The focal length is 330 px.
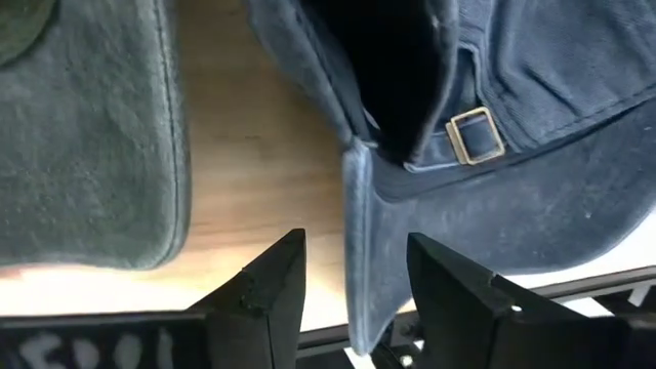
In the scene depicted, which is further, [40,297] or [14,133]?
[40,297]

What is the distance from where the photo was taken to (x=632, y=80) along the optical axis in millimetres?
125

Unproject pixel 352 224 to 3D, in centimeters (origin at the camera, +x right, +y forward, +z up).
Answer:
(0.5, 8.0, -0.9)

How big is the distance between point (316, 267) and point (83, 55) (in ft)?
0.424

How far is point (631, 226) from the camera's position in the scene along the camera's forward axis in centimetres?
15.6

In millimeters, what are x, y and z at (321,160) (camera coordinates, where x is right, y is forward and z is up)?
(-4, 148, 12)

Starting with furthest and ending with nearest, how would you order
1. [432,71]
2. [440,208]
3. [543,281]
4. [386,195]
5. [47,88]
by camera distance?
[543,281]
[440,208]
[386,195]
[47,88]
[432,71]

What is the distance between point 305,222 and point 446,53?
0.111 meters

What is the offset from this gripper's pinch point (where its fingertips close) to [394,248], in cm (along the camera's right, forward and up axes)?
(1.8, 3.9, -0.8)

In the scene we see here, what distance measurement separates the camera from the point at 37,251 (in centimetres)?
12.5

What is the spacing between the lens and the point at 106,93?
8.8cm

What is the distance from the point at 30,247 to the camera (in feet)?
0.407

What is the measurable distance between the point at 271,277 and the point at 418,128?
0.187 feet

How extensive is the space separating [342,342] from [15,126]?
0.181 metres

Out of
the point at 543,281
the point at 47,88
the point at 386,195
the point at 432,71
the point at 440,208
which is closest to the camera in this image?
the point at 432,71

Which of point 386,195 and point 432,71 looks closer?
point 432,71

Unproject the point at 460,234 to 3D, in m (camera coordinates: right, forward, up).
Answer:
(0.069, 0.175, -0.025)

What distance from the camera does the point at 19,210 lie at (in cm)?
11.6

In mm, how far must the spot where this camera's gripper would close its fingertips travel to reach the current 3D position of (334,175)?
51

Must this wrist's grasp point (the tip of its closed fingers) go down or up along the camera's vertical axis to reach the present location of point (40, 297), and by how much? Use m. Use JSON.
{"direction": "down", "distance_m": 0.029}

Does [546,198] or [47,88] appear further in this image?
[546,198]

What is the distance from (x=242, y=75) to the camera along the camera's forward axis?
12.5 cm

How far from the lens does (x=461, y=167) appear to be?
15.1 cm

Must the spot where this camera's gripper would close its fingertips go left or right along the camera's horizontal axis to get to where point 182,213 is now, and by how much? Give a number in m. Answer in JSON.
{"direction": "left", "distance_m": 0.053}

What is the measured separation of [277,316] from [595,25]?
0.504 feet

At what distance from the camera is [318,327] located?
19.2 cm

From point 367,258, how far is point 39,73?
105mm
